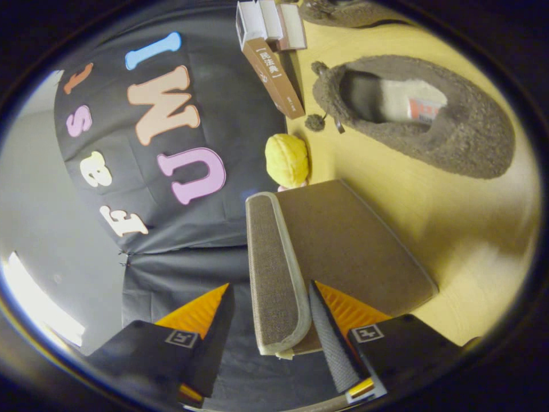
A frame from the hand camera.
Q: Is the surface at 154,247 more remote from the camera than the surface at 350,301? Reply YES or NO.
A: YES
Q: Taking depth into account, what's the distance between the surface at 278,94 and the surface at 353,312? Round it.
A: about 0.47 metres
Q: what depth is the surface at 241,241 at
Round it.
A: about 1.07 metres
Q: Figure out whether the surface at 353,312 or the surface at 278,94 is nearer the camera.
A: the surface at 353,312
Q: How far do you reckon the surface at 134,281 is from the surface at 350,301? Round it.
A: about 1.47 metres
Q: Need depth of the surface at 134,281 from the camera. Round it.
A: about 0.96 metres
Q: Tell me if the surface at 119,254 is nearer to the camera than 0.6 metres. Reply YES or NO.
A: NO
